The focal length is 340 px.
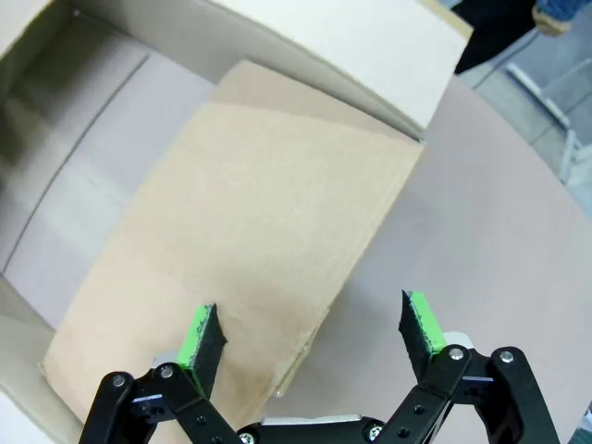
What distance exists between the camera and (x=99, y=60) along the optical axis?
0.832 ft

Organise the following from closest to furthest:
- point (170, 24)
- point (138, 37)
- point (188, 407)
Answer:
point (188, 407) < point (170, 24) < point (138, 37)

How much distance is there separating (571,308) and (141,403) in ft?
1.375

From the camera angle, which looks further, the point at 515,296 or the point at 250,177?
the point at 515,296

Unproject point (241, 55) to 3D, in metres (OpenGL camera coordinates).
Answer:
(-0.037, 0.117, -0.207)

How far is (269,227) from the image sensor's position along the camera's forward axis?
163mm

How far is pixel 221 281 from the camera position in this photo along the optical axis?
0.518 ft

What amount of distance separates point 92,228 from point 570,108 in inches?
82.58

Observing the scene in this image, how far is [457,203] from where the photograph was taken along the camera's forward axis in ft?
0.922

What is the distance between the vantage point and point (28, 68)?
24.1 centimetres

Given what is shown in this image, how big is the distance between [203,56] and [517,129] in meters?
1.650

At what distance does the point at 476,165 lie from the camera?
28.9 centimetres

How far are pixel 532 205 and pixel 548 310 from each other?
0.375 feet

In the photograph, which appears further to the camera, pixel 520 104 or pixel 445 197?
pixel 520 104

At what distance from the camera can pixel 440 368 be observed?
0.285 ft

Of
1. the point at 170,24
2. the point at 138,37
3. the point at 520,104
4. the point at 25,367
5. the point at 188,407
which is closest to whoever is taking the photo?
the point at 188,407

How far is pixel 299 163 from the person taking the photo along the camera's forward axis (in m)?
0.171

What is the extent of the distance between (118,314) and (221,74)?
0.190m

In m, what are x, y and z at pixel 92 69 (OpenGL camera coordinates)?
(-0.192, 0.150, -0.252)

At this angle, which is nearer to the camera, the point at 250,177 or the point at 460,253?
the point at 250,177

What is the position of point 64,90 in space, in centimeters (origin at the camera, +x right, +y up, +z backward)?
(-22.0, 13.1, -24.7)

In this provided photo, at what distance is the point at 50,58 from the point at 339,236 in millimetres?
336

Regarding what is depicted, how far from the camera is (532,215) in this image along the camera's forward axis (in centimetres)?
29.3
